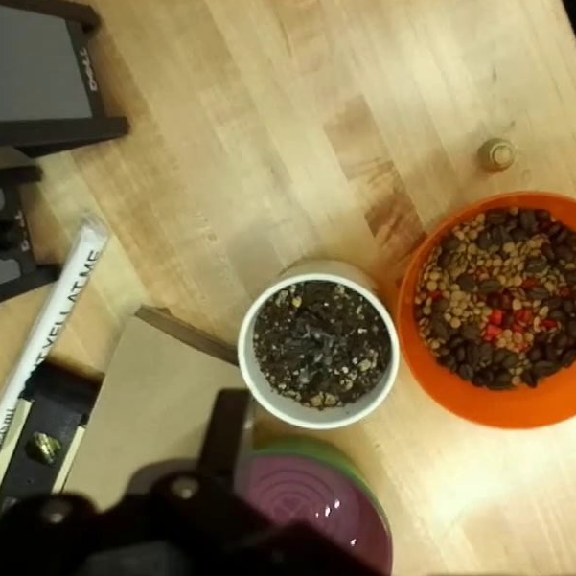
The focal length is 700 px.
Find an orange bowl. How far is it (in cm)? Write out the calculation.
Position in the image: (524, 407)
Opposite edges: (499, 196), (545, 425)
Size in pixels = sqrt((545 - 499)^2 + (425 - 196)^2) = 234 px
Real size: about 12.3 cm
Distance = focal length * real size / size in pixels = 700 * 12.3 / 234 = 36.8 cm
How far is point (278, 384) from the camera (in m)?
0.378
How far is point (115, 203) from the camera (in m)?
0.393
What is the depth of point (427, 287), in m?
0.385
